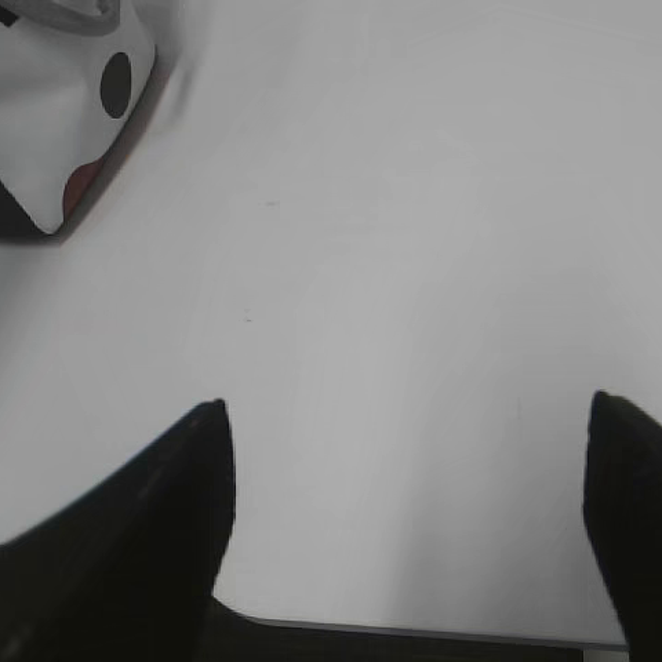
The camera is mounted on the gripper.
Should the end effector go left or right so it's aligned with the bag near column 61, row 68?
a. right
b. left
b
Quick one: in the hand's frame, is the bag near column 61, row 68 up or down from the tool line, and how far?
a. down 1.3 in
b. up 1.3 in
b
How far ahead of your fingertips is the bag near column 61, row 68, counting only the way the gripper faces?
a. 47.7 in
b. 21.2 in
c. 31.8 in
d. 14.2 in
d
